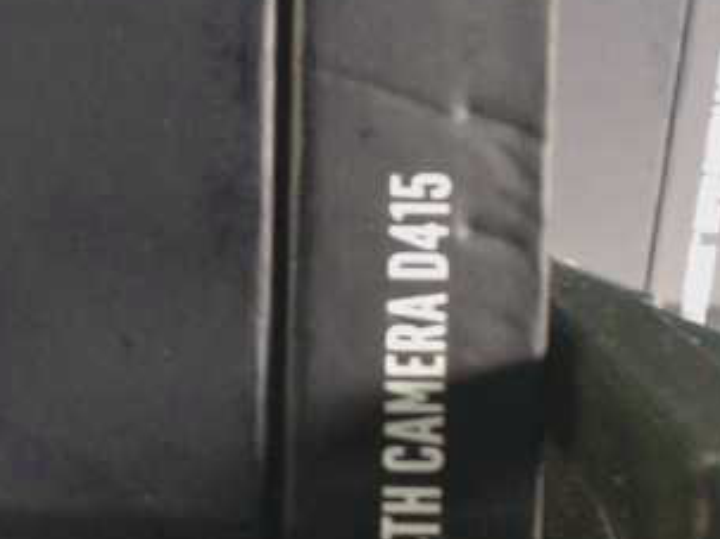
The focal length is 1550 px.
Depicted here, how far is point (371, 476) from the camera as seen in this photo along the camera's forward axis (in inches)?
5.02

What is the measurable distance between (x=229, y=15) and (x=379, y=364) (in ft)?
0.100

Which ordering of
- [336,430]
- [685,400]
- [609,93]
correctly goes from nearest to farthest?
[685,400] → [336,430] → [609,93]

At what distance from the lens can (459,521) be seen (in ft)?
0.423

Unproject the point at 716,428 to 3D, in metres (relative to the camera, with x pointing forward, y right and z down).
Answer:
(0.101, 0.023, 0.010)

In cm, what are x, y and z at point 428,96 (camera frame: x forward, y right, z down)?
(12.3, 0.5, -1.4)

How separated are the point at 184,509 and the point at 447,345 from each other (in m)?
0.025

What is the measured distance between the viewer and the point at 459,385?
127 millimetres

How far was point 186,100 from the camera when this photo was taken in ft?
0.395

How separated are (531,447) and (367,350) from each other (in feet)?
0.052

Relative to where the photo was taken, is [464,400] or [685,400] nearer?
[685,400]

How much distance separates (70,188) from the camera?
0.121 meters

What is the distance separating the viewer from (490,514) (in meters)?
0.129

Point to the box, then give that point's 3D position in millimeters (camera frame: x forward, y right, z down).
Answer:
[219,100], at (121, -11, -13)

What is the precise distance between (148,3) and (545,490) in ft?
0.168

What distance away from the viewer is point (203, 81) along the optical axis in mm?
120

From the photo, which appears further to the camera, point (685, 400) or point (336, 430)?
point (336, 430)

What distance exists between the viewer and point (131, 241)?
4.80 inches
